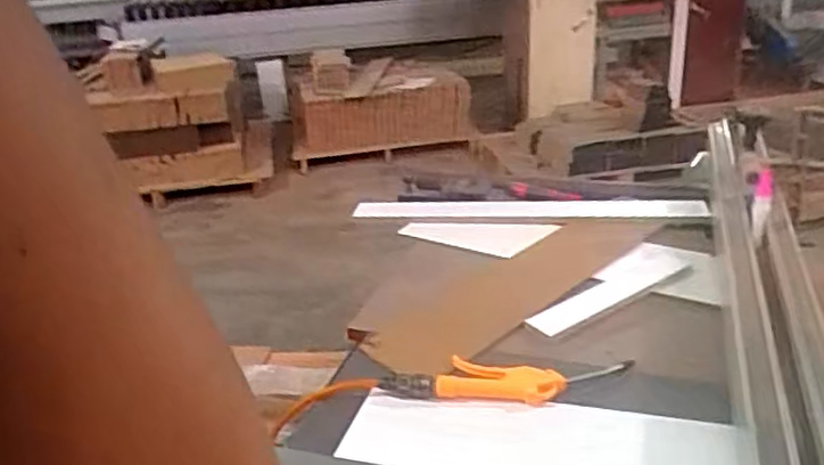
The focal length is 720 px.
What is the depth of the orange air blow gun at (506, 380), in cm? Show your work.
Edges: (377, 387), (633, 361)
Actual size ≈ 29.0 cm
Apparent size = √((633 - 377)² + (387 - 361)²) = 257 px
Depth = focal length × actual size / apparent size = 720 × 29.0 / 257 = 81.2 cm
